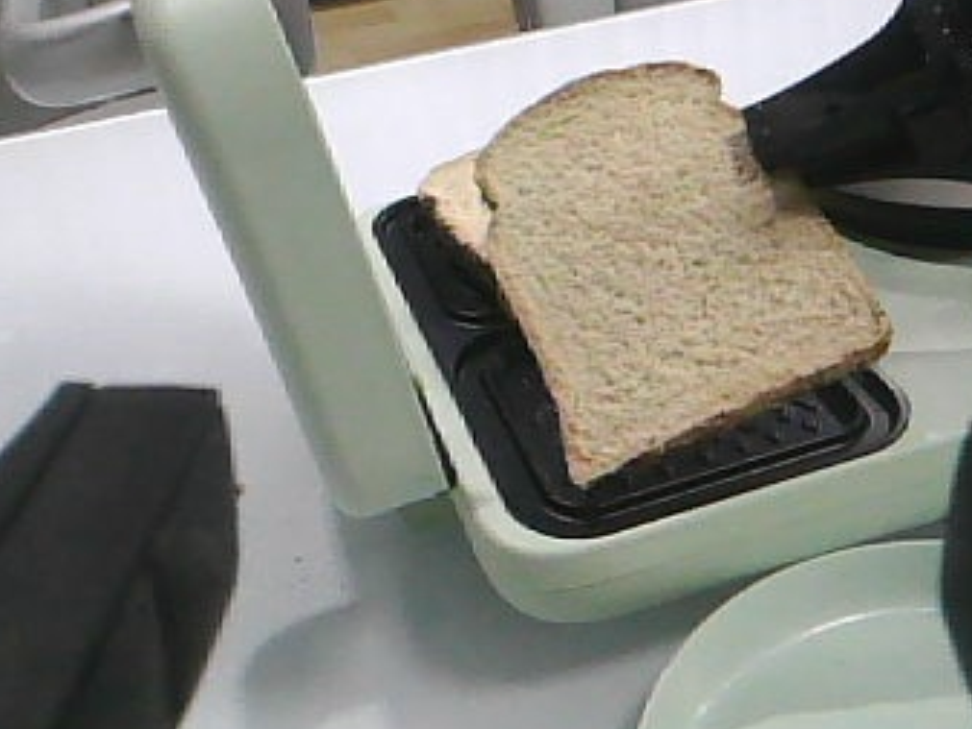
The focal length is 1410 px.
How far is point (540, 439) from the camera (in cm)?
46.7
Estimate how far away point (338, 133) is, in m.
0.846
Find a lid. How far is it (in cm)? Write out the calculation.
Position in the image: (209, 30)
Edges: (206, 195), (326, 146)
Size in the image = √((326 - 206)² + (195 - 146)²) = 130 px
True size ≈ 3.1 cm
Depth = focal length · true size / size in the image = 1410 · 3.1 / 130 = 33.6 cm
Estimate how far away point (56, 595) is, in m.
0.082
